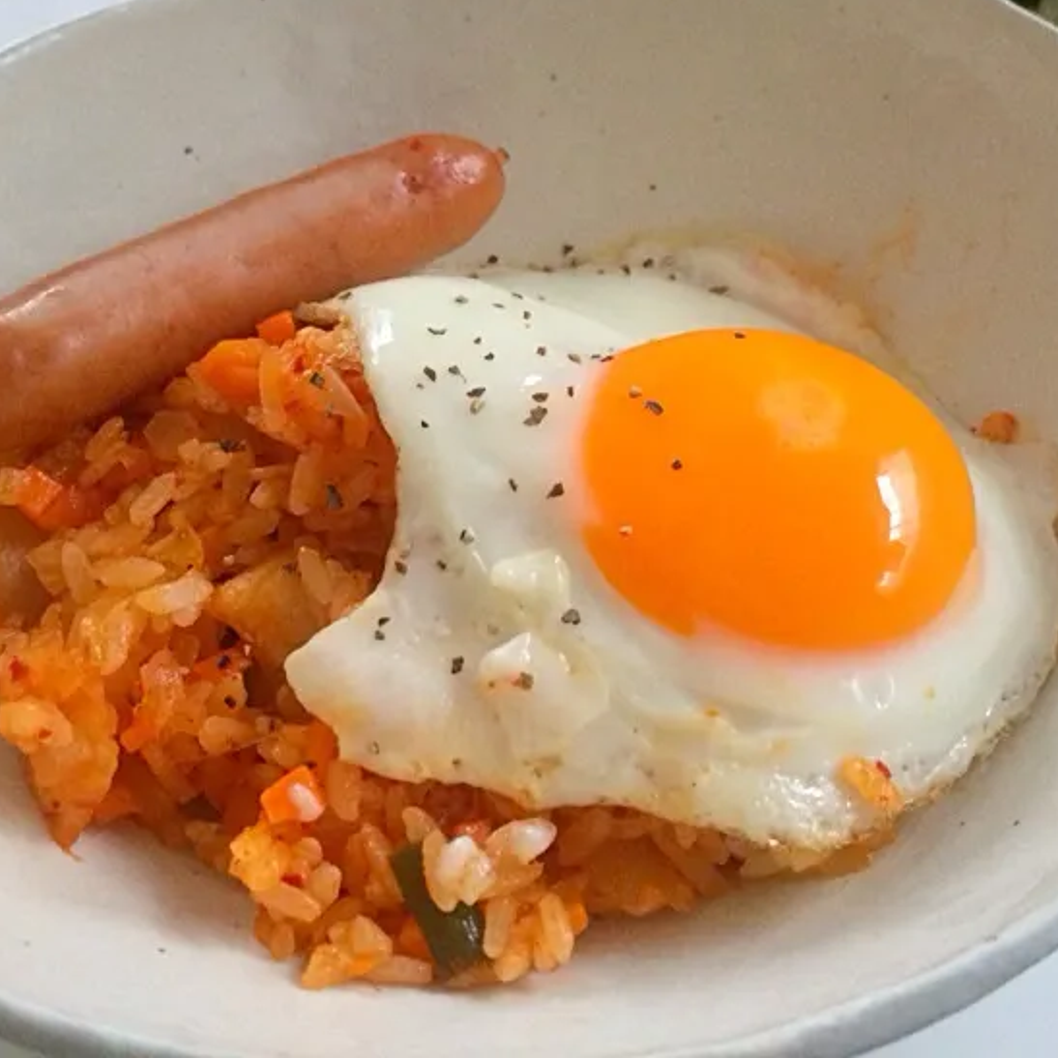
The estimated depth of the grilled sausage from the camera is 32.2 centimeters.
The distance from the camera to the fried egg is 29.6 centimeters.
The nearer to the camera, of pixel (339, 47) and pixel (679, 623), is pixel (679, 623).
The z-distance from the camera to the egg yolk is 30.0 centimeters.
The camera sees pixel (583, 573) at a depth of 29.7 centimeters.
